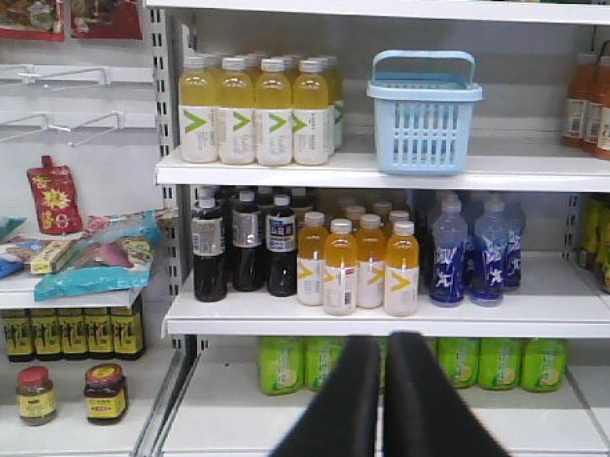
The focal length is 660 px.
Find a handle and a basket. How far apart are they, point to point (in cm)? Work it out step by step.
Handle: at (382, 55), depth: about 109.0 cm
Basket: at (421, 108), depth: about 110.4 cm
Offset in the image plane: about 10.8 cm
Depth offset = 110.4 - 109.0 = 1.4 cm
Total distance = sqrt(offset in the image plane^2 + depth offset^2) = sqrt(10.8^2 + 1.4^2) = 10.9 cm
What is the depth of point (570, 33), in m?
1.46
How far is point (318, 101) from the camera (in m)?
1.15
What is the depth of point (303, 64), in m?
1.14
